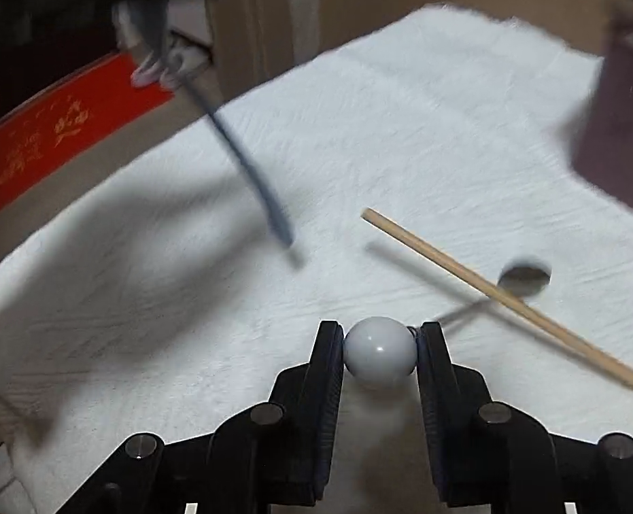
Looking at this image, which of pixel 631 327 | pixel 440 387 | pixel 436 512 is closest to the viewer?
pixel 440 387

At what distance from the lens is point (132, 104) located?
4.368 feet

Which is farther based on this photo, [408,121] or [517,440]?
[408,121]

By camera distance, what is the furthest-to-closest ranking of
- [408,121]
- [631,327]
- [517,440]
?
[408,121] > [631,327] > [517,440]

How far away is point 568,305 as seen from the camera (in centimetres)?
18.2

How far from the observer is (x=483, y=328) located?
183mm

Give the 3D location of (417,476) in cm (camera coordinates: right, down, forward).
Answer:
(3.7, 8.8, 14.7)

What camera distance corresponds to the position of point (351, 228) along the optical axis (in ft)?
0.744

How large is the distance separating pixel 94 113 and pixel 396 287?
1.527 metres

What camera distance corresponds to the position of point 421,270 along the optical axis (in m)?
0.206

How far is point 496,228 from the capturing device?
216 millimetres

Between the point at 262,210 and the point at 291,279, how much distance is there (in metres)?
0.053

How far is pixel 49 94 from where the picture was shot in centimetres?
151.5

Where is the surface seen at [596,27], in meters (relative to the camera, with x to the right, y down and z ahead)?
(0.266, -0.223, 0.294)

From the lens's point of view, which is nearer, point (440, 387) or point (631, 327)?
point (440, 387)

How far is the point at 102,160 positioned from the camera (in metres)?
1.160

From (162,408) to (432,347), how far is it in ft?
0.434

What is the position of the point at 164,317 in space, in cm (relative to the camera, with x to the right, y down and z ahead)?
(-7.8, 3.1, 20.4)

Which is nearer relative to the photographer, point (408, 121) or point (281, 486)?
point (281, 486)

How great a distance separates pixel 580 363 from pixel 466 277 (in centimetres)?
7.0

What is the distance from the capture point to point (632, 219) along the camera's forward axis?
0.682 feet

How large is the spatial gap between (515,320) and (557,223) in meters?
0.074

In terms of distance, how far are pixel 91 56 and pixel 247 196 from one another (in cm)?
192.2
